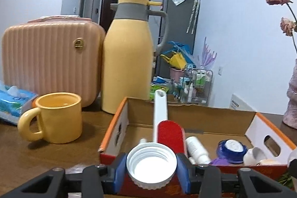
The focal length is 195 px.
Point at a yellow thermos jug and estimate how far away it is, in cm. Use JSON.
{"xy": [128, 58], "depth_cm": 47.0}
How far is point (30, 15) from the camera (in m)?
2.187
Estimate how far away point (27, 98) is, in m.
0.402
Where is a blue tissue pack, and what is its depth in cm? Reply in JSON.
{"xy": [7, 100], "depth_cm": 36.0}
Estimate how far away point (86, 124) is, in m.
0.443
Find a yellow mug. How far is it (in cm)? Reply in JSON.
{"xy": [59, 121], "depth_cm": 33.4}
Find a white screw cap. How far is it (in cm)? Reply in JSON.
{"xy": [151, 165], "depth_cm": 14.8}
